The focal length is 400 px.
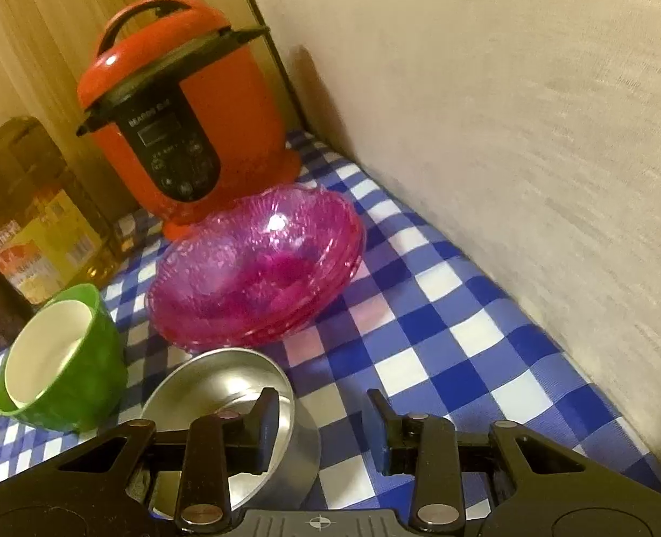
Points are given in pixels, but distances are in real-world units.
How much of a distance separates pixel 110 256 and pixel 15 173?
0.583ft

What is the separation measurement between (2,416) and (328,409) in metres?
0.439

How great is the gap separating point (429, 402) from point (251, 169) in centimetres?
31.4

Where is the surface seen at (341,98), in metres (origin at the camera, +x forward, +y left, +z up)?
(0.410, -0.013, 0.184)

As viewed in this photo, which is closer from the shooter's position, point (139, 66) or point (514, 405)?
point (514, 405)

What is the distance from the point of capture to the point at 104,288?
0.475 m

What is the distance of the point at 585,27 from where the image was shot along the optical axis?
10.2cm

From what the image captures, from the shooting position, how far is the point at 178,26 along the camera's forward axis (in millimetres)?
332

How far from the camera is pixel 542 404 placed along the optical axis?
19.2 cm

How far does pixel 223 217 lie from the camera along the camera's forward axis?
0.373 meters

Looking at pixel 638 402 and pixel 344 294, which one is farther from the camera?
pixel 344 294

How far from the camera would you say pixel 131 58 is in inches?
12.83

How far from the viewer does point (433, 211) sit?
0.336m

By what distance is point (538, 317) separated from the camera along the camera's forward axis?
0.238m

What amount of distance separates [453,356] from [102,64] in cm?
41.7

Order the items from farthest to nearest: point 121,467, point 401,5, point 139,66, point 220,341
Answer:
1. point 139,66
2. point 220,341
3. point 401,5
4. point 121,467

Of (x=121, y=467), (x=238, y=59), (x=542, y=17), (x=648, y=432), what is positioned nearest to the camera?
(x=121, y=467)

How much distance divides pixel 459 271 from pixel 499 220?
0.058m

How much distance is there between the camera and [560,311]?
20.9 cm

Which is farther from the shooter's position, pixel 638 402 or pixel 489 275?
pixel 489 275

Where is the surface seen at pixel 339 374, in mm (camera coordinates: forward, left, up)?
(259, -6, -69)

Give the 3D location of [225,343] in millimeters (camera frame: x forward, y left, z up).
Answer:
(250, 68, -47)

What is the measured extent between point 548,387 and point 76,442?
37.8 cm
